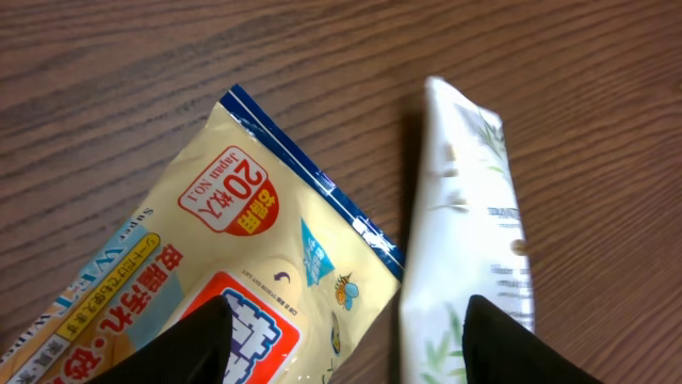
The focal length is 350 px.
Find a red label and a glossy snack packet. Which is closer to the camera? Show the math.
Red label: pixel (228, 197), depth ≈ 14.1 cm
Glossy snack packet: pixel (467, 259), depth ≈ 17.6 cm
Comparison: 14.1 < 17.6
Closer: red label
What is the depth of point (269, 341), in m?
0.131
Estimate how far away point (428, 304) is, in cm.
17.8
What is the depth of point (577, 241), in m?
0.254
